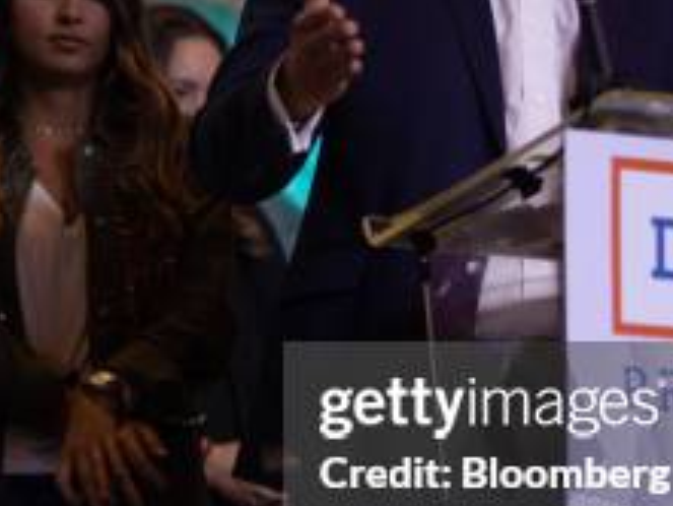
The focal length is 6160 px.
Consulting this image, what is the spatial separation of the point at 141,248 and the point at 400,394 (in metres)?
2.11

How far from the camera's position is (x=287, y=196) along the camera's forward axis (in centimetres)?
1240

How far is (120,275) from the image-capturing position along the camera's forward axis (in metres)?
8.21

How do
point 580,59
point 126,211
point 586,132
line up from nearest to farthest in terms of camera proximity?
point 586,132, point 580,59, point 126,211

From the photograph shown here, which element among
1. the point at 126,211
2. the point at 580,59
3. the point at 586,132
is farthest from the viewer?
the point at 126,211

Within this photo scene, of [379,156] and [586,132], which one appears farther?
[379,156]

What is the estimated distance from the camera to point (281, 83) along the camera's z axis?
6.37 m

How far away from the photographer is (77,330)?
326 inches

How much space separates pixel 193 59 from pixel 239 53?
3.43 metres

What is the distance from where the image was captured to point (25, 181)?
27.5 ft

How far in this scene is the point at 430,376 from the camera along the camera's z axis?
613 centimetres

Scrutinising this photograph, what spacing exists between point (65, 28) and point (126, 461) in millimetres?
819

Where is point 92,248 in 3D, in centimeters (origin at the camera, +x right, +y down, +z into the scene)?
(-33, -1, 825)

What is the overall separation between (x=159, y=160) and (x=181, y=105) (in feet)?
3.07

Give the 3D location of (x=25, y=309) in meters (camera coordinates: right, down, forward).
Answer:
(-0.42, 0.08, 8.29)

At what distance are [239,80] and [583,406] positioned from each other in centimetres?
128

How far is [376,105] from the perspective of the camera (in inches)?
264

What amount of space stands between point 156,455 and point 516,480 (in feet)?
7.20

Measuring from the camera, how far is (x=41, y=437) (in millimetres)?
8050

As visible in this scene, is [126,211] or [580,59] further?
[126,211]

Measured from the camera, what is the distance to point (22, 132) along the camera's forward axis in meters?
8.47

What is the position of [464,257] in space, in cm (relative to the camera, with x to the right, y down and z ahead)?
(12, 0, 597)

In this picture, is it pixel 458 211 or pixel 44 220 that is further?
pixel 44 220
